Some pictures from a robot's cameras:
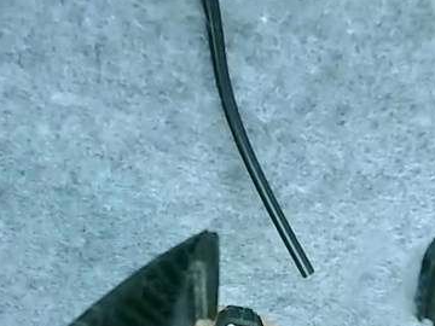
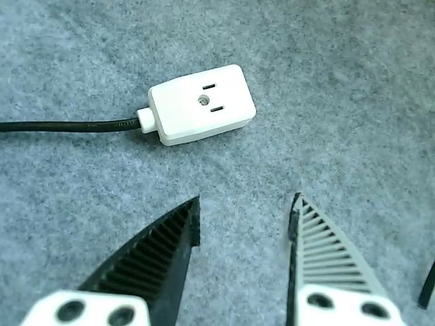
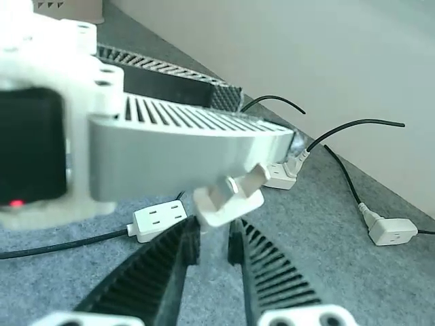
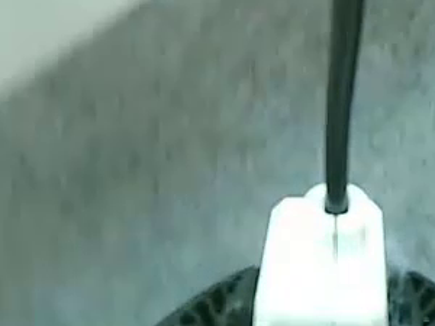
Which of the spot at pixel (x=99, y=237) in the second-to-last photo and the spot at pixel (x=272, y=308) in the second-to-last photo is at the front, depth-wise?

The spot at pixel (x=272, y=308) in the second-to-last photo.

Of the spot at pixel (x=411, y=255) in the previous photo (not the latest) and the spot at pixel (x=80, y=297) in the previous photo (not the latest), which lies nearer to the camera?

The spot at pixel (x=80, y=297) in the previous photo (not the latest).

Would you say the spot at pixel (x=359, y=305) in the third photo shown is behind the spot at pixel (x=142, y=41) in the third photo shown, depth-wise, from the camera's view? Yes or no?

No.

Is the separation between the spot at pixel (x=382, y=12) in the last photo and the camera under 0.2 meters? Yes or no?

No.

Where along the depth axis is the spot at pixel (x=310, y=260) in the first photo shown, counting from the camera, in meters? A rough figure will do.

0.22 meters.

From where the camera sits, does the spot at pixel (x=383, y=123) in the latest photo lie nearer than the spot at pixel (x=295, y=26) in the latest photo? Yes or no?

Yes.

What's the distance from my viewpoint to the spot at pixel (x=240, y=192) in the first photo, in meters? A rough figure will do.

0.20 meters.

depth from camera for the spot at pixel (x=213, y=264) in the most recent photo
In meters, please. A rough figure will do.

0.25 meters.

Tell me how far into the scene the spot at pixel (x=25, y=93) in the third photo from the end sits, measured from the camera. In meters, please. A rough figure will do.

0.15 meters.

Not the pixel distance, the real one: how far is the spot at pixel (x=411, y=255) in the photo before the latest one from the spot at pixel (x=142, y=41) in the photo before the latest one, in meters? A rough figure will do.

0.53 meters.

